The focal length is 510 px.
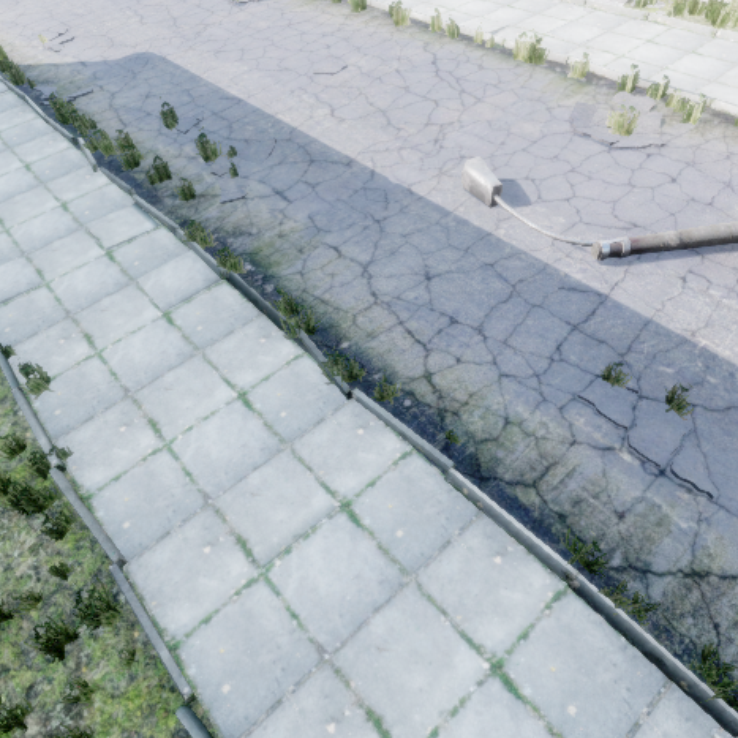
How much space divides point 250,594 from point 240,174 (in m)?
7.55

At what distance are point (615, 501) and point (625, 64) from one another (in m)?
10.3

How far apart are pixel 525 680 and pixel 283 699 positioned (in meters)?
2.00

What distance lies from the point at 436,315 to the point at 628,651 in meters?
4.29

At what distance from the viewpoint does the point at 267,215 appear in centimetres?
859

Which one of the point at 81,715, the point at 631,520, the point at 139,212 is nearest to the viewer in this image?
the point at 81,715

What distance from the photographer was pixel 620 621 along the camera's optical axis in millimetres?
4061

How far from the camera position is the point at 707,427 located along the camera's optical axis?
17.4ft

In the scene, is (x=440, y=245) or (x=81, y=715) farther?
(x=440, y=245)

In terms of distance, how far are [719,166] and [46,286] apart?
35.4 feet

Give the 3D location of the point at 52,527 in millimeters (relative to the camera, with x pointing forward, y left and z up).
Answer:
(4989, 3145, -1590)

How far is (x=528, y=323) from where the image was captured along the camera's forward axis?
651 centimetres

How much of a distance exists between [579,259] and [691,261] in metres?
1.48

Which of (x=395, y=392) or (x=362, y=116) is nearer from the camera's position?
(x=395, y=392)

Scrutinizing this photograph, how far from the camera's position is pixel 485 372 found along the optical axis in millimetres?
6059

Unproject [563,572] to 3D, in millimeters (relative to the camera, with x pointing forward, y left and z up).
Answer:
(4387, -1750, -1843)

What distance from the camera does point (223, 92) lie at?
11.9 m

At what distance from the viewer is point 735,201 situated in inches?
305

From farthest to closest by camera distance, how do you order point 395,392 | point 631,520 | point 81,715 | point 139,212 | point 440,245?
point 139,212 > point 440,245 > point 395,392 > point 631,520 > point 81,715

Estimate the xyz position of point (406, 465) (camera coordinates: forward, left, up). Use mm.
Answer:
(5331, -409, -1046)

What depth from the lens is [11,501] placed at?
5156 mm

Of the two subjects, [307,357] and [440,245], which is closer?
[307,357]

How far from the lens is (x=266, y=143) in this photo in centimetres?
1003
